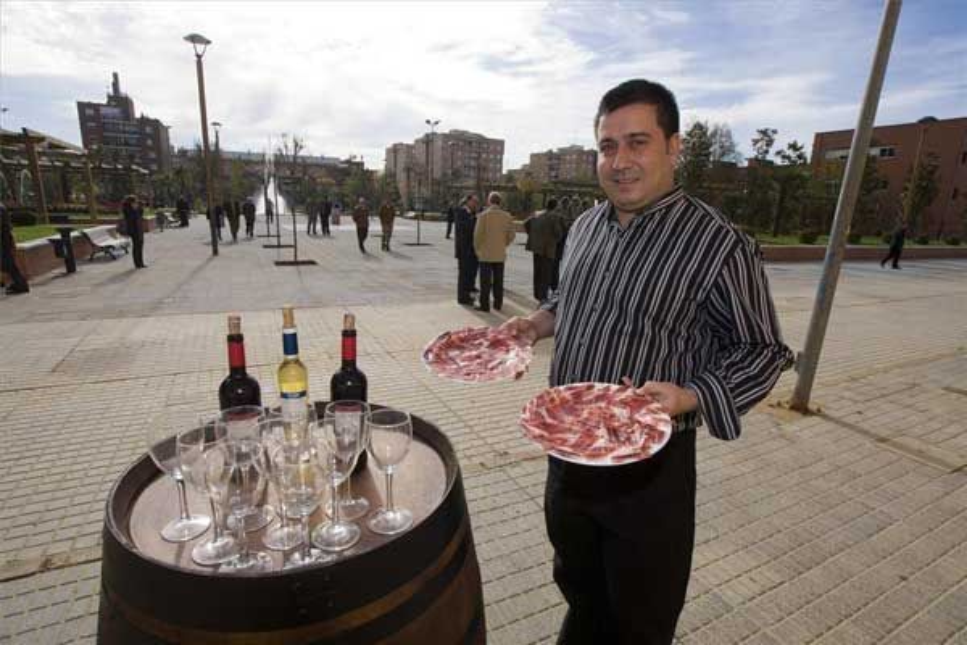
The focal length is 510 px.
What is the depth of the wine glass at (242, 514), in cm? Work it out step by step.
Endpoints: (252, 441), (245, 571)
True size ≈ 35.3 cm
Size in pixels = √((252 - 245)² + (571 - 441)²) = 130 px
Depth = focal length × true size / size in pixels = 510 × 35.3 / 130 = 138.5 cm
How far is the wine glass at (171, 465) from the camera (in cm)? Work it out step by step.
Endpoints: (172, 411), (184, 542)
True size ≈ 38.2 cm
Size in pixels = √((184 - 172)² + (542 - 411)²) = 132 px
Depth = focal length × true size / size in pixels = 510 × 38.2 / 132 = 147.6 cm
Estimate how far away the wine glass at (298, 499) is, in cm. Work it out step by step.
Endpoints: (285, 446), (299, 566)
True size ≈ 32.5 cm
Size in pixels = √((299 - 285)² + (566 - 446)²) = 121 px
Depth = focal length × true size / size in pixels = 510 × 32.5 / 121 = 137.0 cm
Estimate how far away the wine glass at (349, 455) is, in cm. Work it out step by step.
Endpoints: (347, 400), (348, 519)
True size ≈ 36.1 cm
Size in pixels = √((348 - 347)² + (519 - 400)²) = 119 px
Depth = focal length × true size / size in pixels = 510 × 36.1 / 119 = 154.7 cm
